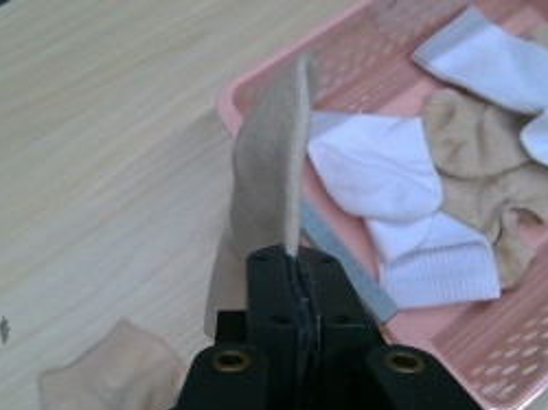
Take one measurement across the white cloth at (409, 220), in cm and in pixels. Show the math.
Real span ≈ 14.0 cm
Endpoints: (351, 115), (454, 301)
Span in pixels = √((454 − 351)² + (301 − 115)²) = 213 px
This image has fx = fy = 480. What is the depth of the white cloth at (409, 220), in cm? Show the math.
Distance from the camera = focal length × real span ÷ span in pixels = 480 × 14.0 ÷ 213 = 31.5 cm
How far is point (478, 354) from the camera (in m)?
0.289
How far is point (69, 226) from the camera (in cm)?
31.4
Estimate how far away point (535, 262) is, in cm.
31.0
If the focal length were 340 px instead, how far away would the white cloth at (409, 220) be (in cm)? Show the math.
Distance from the camera = focal length × real span ÷ span in pixels = 340 × 14.0 ÷ 213 = 22.3 cm
